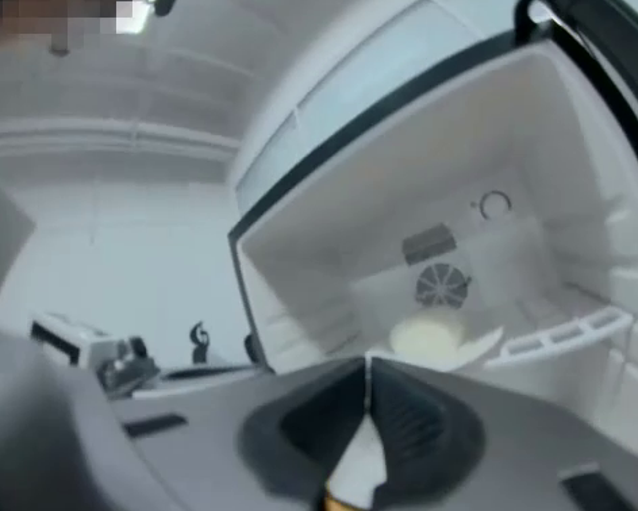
Question: I'd like the distance from the camera to the spot at pixel (x=523, y=188). Tell me briefly.
Answer: Somewhere near 0.18 m.

Question: How far into the scene is the spot at pixel (x=427, y=172), counting from the camera? Tell me briefly.
Answer: The depth is 0.19 m.

Question: Estimate the camera's range to the spot at pixel (x=198, y=318). Tell me briefly.
Answer: About 1.56 m from the camera.

Question: dist the spot at pixel (x=427, y=172) to the spot at pixel (x=200, y=303)? Tell me briefly.
Answer: About 1.87 m, straight-line.

Question: Estimate depth: the spot at pixel (x=215, y=269). Tell me briefly.
Answer: 1.81 m, roughly.

Question: Which of the two, the spot at pixel (x=200, y=303) or the spot at pixel (x=357, y=250), is further from the camera? Tell me briefly.
Answer: The spot at pixel (x=200, y=303) is farther.

Question: Please compute the straight-line distance between the spot at pixel (x=523, y=188) and the spot at pixel (x=281, y=115). Tell me briefly.
Answer: roughly 1.63 m

Question: Roughly how far is the spot at pixel (x=357, y=250) from the spot at pixel (x=215, y=269) in the actual scene? Tell me briefly.
Answer: ~1.76 m

